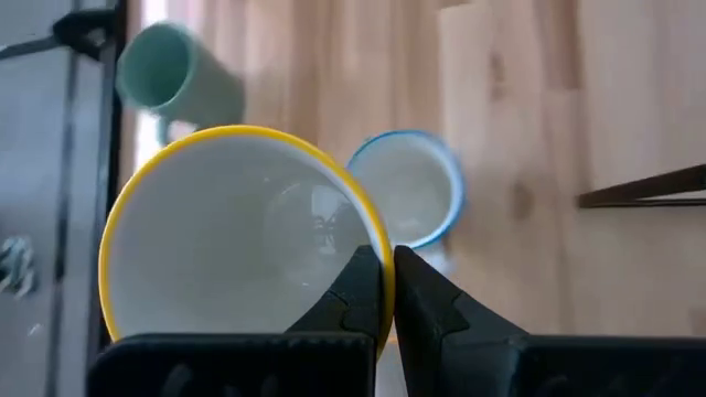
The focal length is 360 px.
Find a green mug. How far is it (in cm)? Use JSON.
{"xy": [172, 81], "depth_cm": 38.7}
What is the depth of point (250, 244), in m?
0.14
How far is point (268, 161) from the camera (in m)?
0.12
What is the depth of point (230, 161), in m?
0.11
